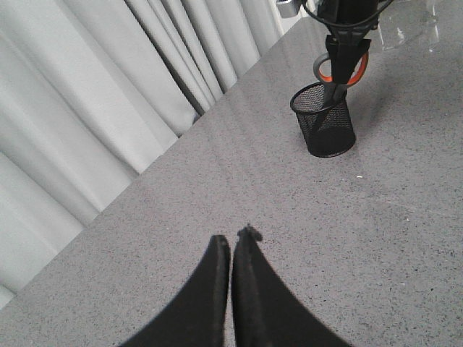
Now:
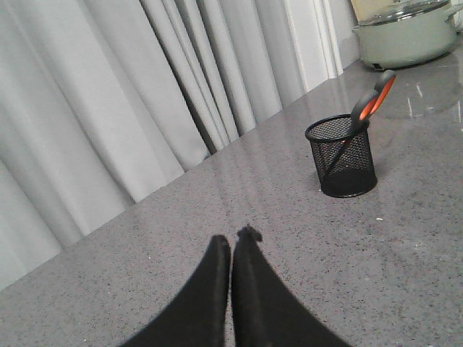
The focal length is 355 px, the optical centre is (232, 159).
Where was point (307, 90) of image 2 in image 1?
[281, 32]
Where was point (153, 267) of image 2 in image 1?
[172, 237]
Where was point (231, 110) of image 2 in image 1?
[211, 68]
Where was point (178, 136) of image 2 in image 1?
[166, 103]
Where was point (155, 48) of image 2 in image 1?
[131, 20]
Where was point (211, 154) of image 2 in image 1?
[200, 115]
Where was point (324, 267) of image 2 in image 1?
[317, 224]
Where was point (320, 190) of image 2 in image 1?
[306, 150]
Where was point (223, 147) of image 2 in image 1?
[210, 108]
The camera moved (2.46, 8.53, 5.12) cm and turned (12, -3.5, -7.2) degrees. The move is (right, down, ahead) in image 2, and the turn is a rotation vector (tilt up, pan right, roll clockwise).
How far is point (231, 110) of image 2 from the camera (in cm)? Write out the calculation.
In image 1: (211, 68)
Lens distortion: small
Corrected for the turn = (211, 68) rotated by (-12, 3.5, 7.2) degrees = (240, 144)
Parallax in y = 144 − 110 = 34 px
Pixels from centre = 144 − 159 = -15 px
Depth = (focal length × move down − pixels from centre × move ahead) / parallax = (355 × 8.53 − (-15) × 5.12) / 34 = (3028.15 − (-76.8)) / 34 = 3104.95 / 34 = 91.3 cm
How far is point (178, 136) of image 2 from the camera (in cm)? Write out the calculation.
In image 1: (166, 103)
Lens distortion: small
Corrected for the turn = (166, 103) rotated by (-12, 3.5, 7.2) degrees = (192, 172)
Parallax in y = 172 − 136 = 36 px
Pixels from centre = 172 − 159 = 13 px
Depth = (focal length × move down − pixels from centre × move ahead) / parallax = (355 × 8.53 − 13 × 5.12) / 36 = (3028.15 − 66.56) / 36 = 2961.59 / 36 = 82.3 cm
